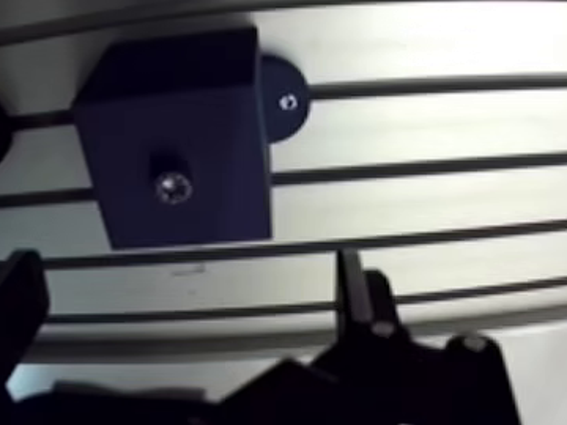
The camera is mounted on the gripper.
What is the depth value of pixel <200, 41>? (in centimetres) It's 26.8 cm away.
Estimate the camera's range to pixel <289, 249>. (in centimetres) About 36.6 cm from the camera.
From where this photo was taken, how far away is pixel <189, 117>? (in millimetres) 231 mm, roughly.
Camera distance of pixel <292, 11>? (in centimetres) The depth is 27.6 cm.
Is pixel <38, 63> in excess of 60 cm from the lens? No.
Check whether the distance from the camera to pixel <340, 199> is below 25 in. Yes.
